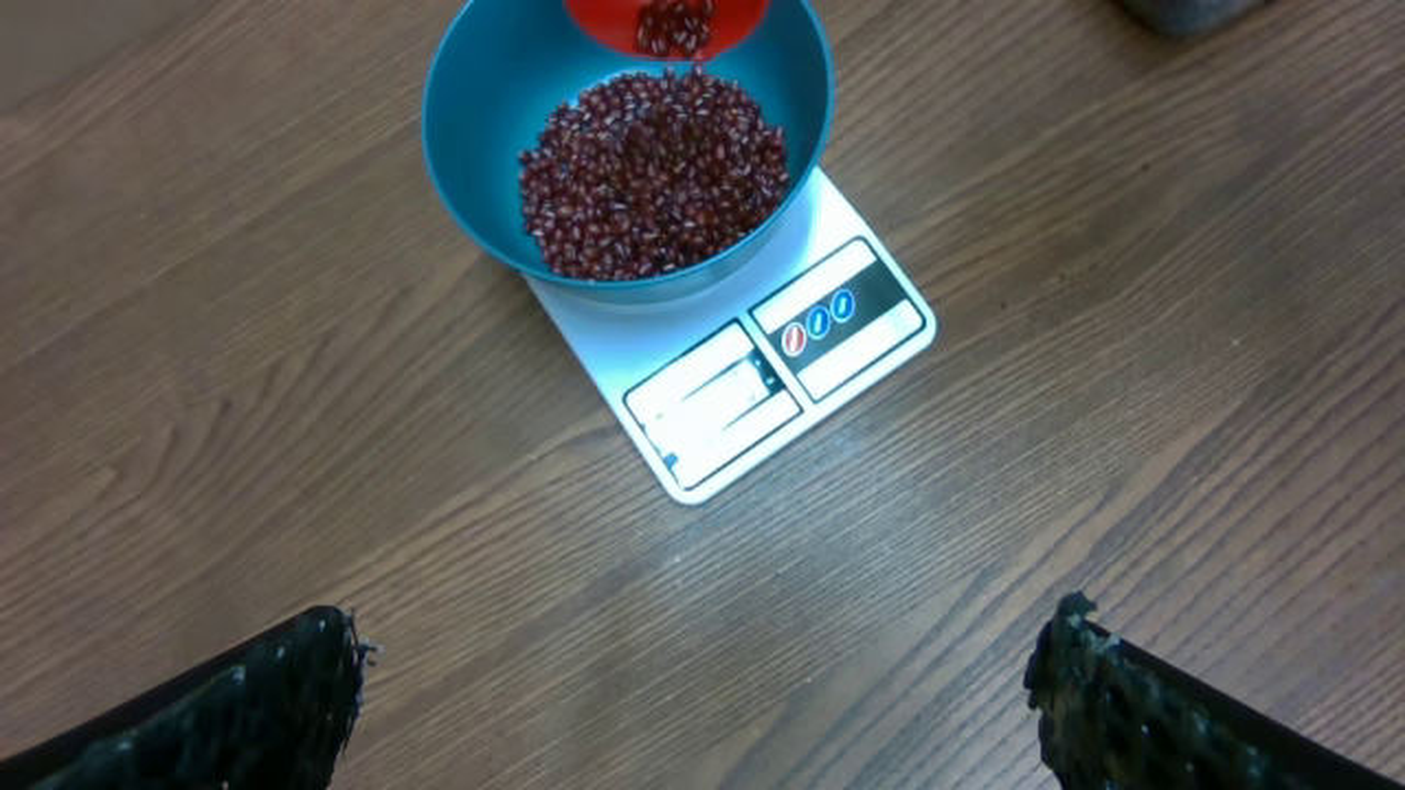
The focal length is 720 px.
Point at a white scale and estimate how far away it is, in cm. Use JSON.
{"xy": [725, 365], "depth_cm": 34.2}
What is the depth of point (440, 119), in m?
0.298
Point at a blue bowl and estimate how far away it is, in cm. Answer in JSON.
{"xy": [519, 62], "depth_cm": 33.3}
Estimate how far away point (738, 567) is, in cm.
33.8
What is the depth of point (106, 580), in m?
0.366
